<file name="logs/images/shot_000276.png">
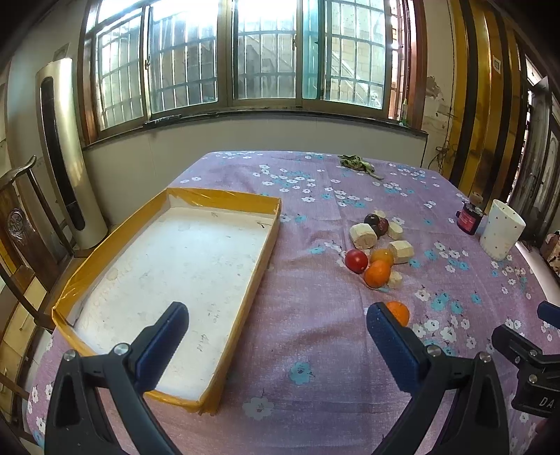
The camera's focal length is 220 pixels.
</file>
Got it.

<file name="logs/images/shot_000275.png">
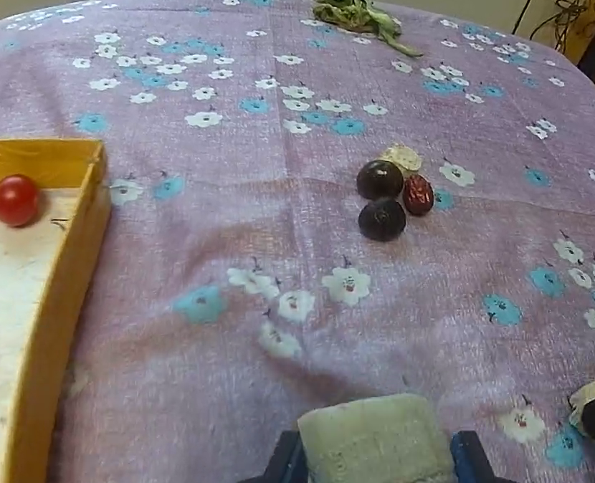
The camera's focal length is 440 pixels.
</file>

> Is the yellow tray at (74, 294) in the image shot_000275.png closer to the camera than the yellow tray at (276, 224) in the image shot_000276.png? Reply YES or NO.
YES
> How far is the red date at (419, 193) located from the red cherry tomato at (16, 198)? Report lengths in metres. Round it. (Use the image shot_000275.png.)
around 0.23 m
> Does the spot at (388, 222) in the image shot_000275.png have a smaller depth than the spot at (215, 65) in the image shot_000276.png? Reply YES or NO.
YES
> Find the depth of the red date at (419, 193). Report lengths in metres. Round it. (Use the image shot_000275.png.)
around 0.25 m
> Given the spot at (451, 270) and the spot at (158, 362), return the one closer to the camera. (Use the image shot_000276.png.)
the spot at (158, 362)
